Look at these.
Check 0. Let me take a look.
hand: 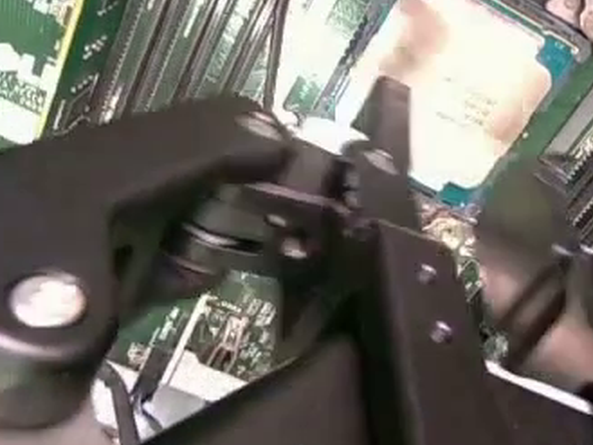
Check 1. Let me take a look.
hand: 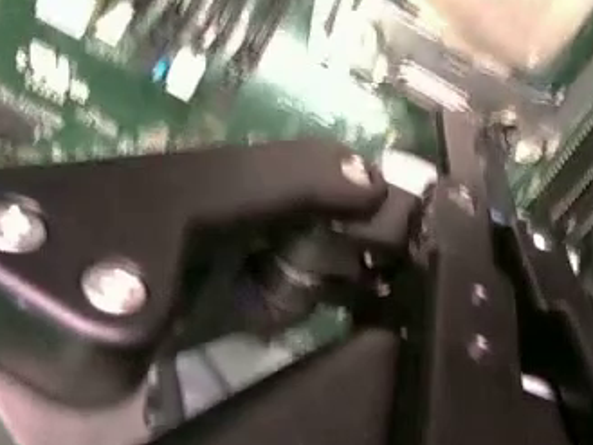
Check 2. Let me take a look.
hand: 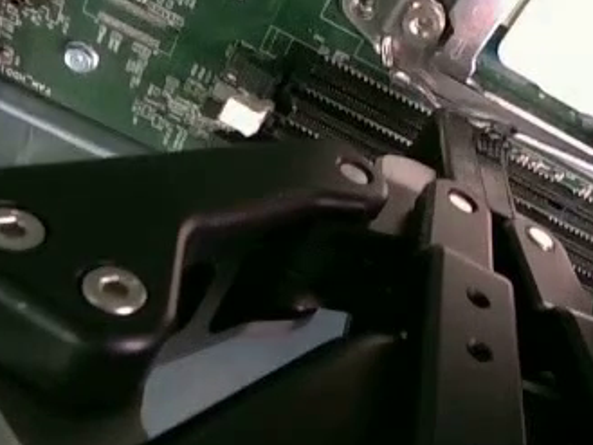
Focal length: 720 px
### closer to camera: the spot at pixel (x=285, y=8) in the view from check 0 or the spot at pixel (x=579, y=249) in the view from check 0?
the spot at pixel (x=579, y=249) in the view from check 0

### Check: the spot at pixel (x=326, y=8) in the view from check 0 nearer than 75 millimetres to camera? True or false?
false

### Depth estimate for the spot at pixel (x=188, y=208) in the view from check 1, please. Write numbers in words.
eighty-seven millimetres

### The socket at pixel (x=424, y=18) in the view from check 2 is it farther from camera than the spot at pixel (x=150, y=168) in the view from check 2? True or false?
true

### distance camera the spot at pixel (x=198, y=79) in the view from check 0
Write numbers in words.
one hundred eighty-six millimetres

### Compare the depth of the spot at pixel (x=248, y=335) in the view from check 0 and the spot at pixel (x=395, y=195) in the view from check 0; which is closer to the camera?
the spot at pixel (x=395, y=195) in the view from check 0

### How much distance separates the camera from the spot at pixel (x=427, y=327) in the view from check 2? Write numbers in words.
eighty-two millimetres

